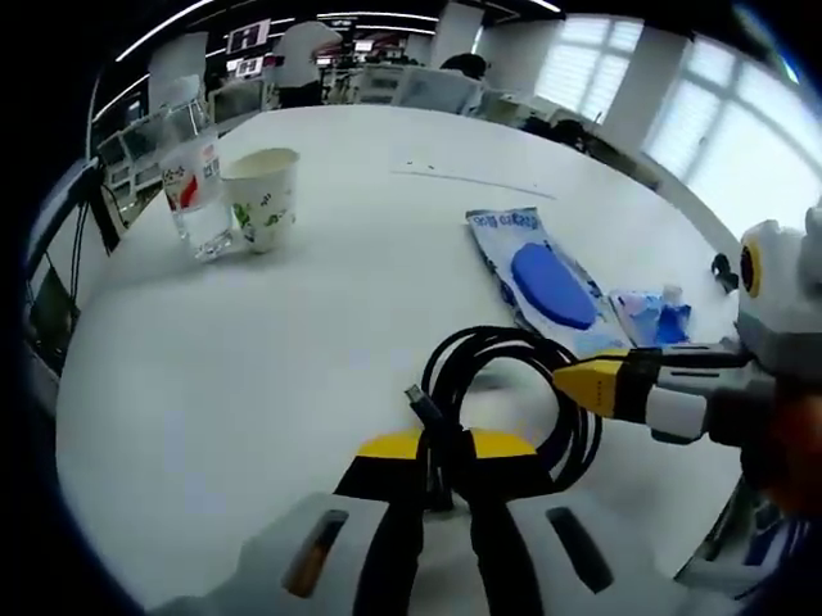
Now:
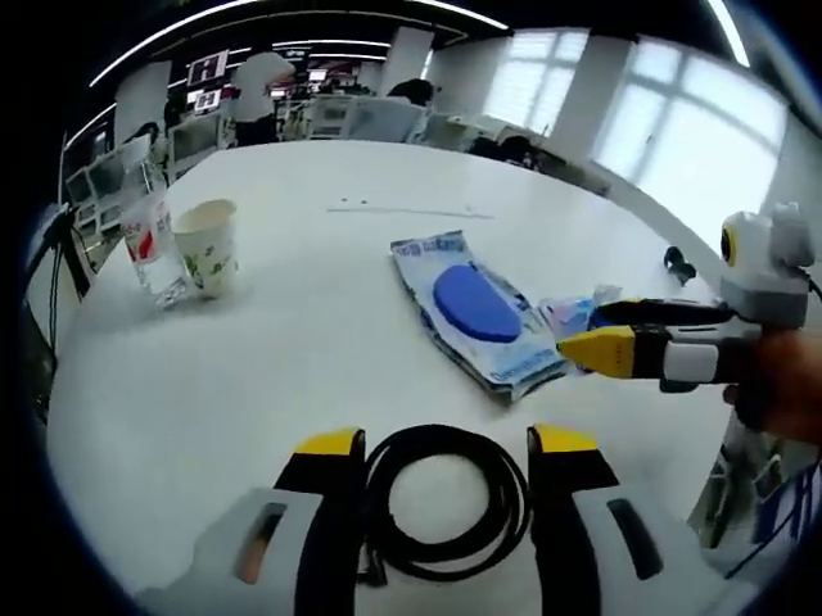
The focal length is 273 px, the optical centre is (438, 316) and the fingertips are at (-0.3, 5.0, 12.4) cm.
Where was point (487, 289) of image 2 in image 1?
[562, 271]
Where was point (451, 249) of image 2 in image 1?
[526, 226]
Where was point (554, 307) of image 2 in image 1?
[624, 299]
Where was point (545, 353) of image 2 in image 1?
[616, 344]
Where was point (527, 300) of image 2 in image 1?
[599, 288]
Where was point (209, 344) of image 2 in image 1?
[258, 304]
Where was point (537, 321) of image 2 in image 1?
[609, 311]
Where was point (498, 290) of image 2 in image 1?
[573, 274]
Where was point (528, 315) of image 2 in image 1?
[601, 303]
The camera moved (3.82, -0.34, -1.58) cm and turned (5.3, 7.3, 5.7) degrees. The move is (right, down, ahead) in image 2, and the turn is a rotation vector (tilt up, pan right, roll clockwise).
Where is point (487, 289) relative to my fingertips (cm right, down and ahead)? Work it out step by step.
Match in image 1: (562, 271)
Lens distortion: too large to triangulate
Estimated depth ≈ 29.9 cm
Right of the camera = (x - centre x) * depth / focal length = (487 - 438) * 29.9 / 273 = 5.4 cm
Down from the camera = (y - centre y) * depth / focal length = (289 - 316) * 29.9 / 273 = -3.0 cm
Offset = (right, down, depth) - fingertips = (5.4, -3.0, 29.9) - (-0.3, 5.0, 12.4) = (5.7, -8.0, 17.5) cm
Would the fingertips close on that exact spot? no
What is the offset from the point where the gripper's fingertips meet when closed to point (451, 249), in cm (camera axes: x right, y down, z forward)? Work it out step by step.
Match in image 1: (526, 226)
Lens distortion: too large to triangulate
Estimated depth ≈ 33.5 cm
Right of the camera ≈ 1.6 cm
Down from the camera ≈ -8.4 cm
Offset = (right, down, depth) - fingertips = (1.6, -8.4, 33.5) - (-0.3, 5.0, 12.4) = (1.9, -13.4, 21.1) cm
Would the fingertips close on that exact spot? no
